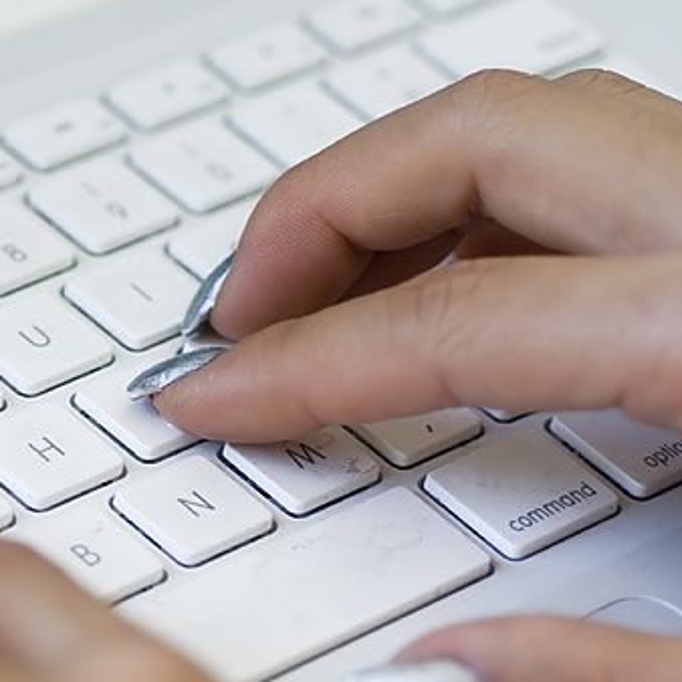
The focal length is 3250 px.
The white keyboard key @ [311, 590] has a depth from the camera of 39.9 centimetres.
